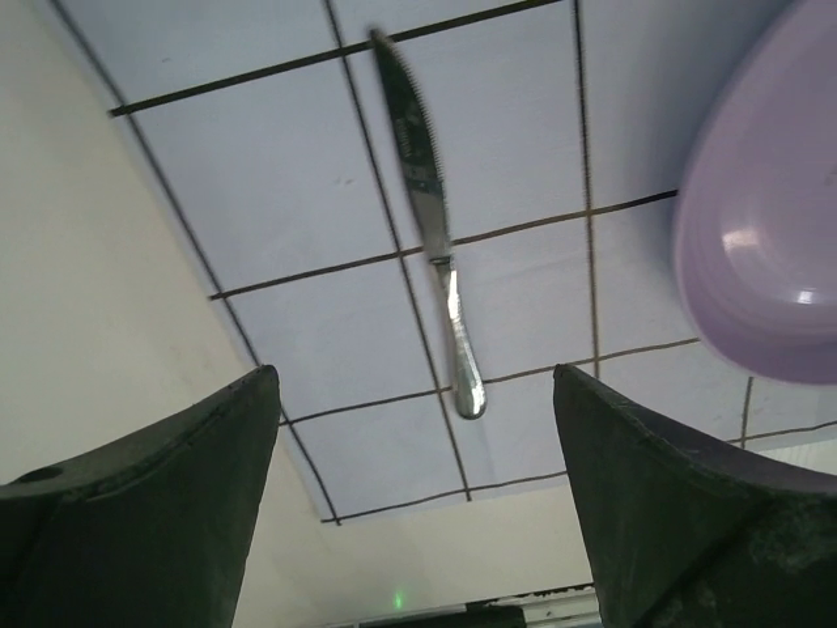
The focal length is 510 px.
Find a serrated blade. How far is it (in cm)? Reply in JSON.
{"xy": [408, 114], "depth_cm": 19.2}
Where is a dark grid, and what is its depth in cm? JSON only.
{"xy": [123, 110], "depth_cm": 18.7}
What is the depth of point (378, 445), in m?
0.289
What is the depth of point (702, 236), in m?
0.214
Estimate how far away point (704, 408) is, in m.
0.284
